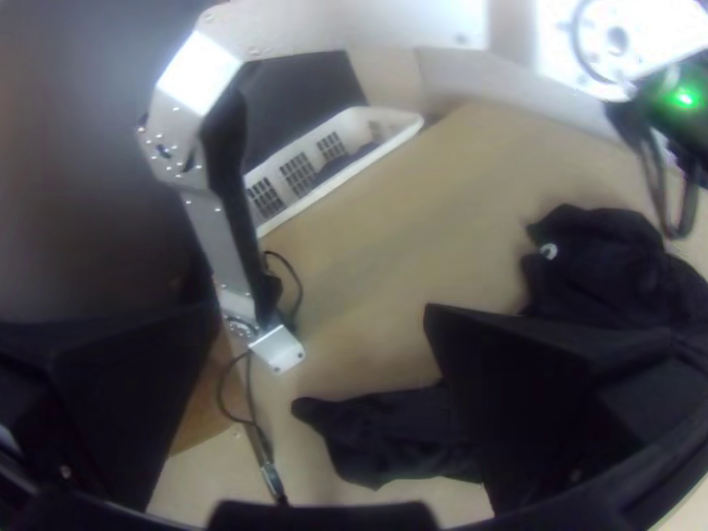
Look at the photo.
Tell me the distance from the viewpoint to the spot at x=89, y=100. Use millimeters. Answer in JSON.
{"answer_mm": 963}
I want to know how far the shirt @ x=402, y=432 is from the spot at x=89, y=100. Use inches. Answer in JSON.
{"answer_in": 62}
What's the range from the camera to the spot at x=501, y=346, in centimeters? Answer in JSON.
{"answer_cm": 7}
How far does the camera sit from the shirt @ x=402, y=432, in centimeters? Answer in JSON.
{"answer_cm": 32}
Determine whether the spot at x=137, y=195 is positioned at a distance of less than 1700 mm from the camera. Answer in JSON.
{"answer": true}
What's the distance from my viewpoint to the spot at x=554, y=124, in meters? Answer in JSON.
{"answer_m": 0.58}
